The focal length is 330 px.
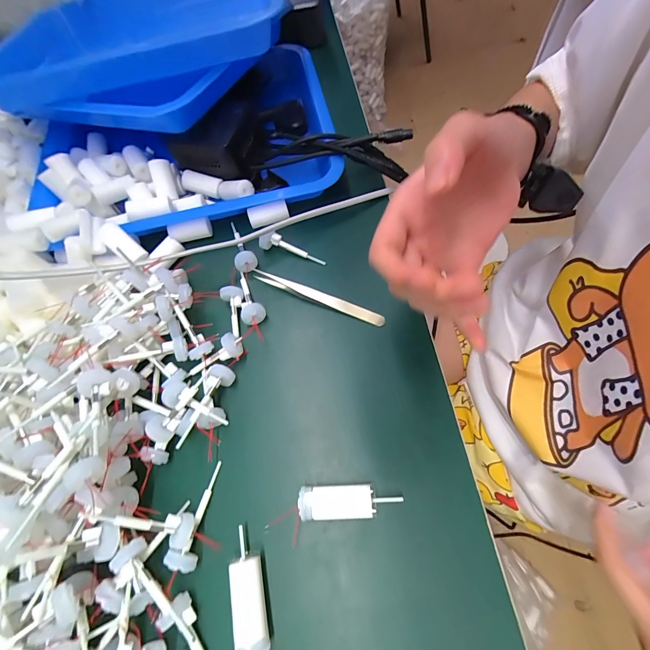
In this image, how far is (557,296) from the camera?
311 mm

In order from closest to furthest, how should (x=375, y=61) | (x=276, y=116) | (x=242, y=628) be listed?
(x=242, y=628) < (x=276, y=116) < (x=375, y=61)

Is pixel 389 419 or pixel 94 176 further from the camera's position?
pixel 94 176

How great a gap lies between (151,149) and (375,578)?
472 mm

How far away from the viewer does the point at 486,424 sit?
0.40 metres

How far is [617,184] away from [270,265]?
0.28m

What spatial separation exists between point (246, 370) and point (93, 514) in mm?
133

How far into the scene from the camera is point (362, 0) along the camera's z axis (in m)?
1.29

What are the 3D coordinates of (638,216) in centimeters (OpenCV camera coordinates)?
(21.8, -7.5, 22.6)

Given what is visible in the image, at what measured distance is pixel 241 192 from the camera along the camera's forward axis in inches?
13.02

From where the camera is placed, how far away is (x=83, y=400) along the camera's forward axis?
22.4cm

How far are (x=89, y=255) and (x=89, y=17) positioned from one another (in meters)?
0.35

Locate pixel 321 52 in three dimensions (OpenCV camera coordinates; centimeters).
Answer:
(-0.5, -38.3, 45.8)

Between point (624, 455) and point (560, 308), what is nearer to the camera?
point (624, 455)

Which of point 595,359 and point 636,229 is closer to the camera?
point 636,229

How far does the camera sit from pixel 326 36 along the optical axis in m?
0.48

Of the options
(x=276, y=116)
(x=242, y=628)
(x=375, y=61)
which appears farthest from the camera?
(x=375, y=61)

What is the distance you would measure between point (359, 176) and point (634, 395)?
0.31 m

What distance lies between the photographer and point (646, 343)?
0.776 feet

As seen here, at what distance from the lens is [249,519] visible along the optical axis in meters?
0.23

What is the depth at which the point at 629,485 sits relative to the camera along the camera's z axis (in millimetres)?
247

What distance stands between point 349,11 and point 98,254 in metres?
1.55

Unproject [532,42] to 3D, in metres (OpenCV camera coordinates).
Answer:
(1.262, -1.715, 1.977)
